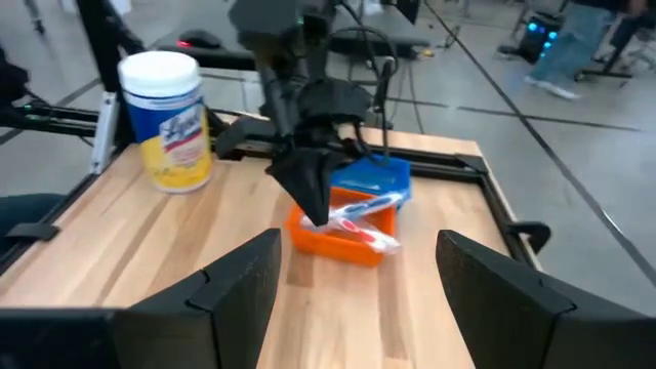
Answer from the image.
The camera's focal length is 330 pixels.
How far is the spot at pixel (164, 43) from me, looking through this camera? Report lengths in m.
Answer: The estimated depth of the spot at pixel (164, 43) from the camera is 0.94 m.
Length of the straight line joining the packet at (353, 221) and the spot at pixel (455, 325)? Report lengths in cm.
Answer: From the packet at (353, 221) to the spot at pixel (455, 325) it is 19 cm.
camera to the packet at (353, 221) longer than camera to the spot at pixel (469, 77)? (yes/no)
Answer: No.
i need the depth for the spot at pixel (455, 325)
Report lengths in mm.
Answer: The spot at pixel (455, 325) appears at a camera distance of 439 mm.
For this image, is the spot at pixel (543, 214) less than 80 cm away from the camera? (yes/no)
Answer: No.
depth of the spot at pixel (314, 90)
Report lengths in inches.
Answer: The z-distance from the camera to the spot at pixel (314, 90) is 13 in.
